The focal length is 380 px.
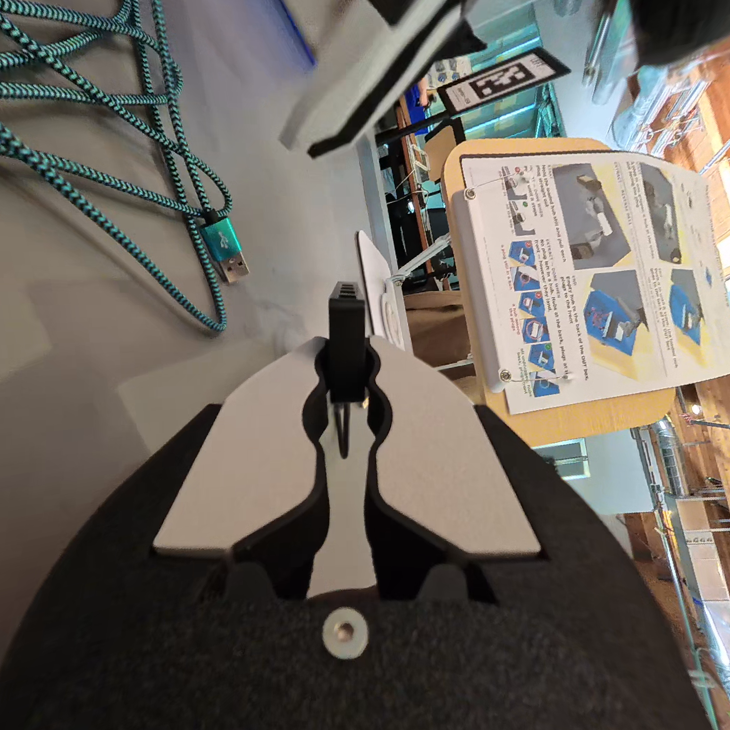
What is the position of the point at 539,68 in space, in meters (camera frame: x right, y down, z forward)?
(0.479, -0.825, 1.099)

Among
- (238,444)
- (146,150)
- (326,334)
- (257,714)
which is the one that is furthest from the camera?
(326,334)

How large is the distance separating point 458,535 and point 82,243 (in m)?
0.138

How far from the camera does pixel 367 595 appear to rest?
0.267 m

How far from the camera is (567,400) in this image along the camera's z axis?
16.32 inches

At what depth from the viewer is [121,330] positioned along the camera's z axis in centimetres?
12.6

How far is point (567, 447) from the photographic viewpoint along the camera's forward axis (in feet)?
6.050

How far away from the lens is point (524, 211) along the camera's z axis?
1.421 ft

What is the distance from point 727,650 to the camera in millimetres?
4193

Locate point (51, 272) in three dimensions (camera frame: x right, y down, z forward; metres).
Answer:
(-0.092, -0.027, 0.107)

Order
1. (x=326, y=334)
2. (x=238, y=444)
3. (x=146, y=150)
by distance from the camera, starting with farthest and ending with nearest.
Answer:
1. (x=326, y=334)
2. (x=146, y=150)
3. (x=238, y=444)

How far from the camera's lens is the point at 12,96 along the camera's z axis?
10.1cm

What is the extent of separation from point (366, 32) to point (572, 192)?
0.407 m

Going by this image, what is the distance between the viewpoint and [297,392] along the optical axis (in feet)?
0.322

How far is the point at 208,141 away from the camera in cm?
19.8

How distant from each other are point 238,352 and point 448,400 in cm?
12.5

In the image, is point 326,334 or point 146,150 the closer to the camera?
point 146,150

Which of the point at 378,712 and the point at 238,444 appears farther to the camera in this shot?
the point at 238,444

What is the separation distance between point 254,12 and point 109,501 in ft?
1.236

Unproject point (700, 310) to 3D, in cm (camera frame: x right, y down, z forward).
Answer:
(41.9, -6.7, 49.9)

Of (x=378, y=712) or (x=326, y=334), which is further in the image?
(x=326, y=334)

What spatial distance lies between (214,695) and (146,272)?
0.457ft

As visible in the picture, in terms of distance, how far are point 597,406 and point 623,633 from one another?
42.6 cm
